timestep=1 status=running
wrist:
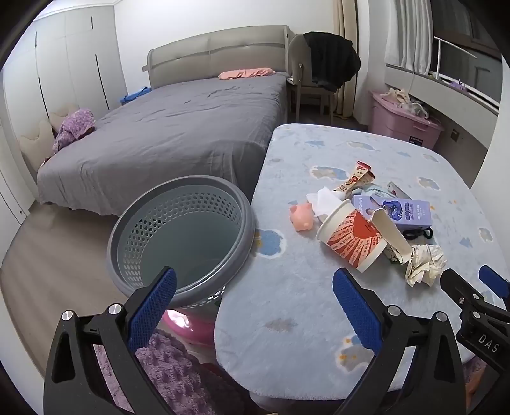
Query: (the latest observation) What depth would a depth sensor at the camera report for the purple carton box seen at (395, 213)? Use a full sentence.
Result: Looking through the camera, the purple carton box seen at (395, 213) is about 25.3 cm away.
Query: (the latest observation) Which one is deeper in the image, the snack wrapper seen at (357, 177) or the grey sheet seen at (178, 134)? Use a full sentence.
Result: Of the grey sheet seen at (178, 134) and the snack wrapper seen at (357, 177), the one farther from the camera is the grey sheet.
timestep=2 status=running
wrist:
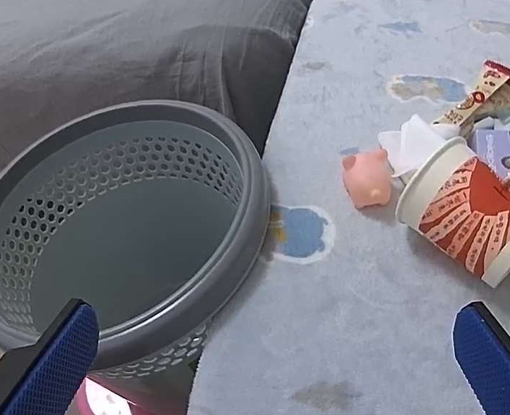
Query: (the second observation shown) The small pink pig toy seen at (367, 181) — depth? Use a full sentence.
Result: From the lens, the small pink pig toy seen at (367, 181) is about 30.9 cm away.
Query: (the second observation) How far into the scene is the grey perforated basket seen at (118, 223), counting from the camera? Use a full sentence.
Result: The z-distance from the camera to the grey perforated basket seen at (118, 223) is 49.4 cm.
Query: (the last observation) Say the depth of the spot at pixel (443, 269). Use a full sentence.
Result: The camera is separated from the spot at pixel (443, 269) by 27.7 cm.
